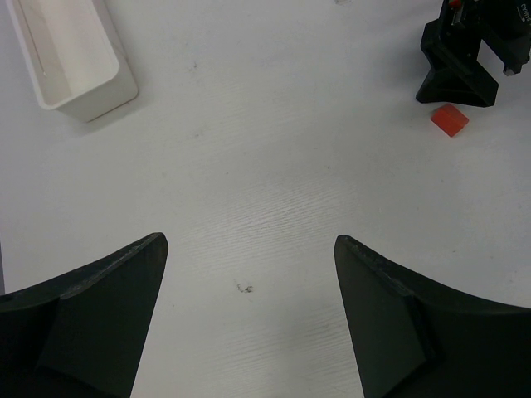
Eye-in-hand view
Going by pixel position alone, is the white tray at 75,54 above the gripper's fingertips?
Yes.
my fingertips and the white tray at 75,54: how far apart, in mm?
419 mm in a straight line.
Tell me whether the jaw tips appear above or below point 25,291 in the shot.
The jaw tips appear above point 25,291 in the shot.
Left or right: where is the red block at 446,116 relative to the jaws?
Hmm, right.
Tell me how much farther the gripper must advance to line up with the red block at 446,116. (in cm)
About 20.2 cm along the axis.
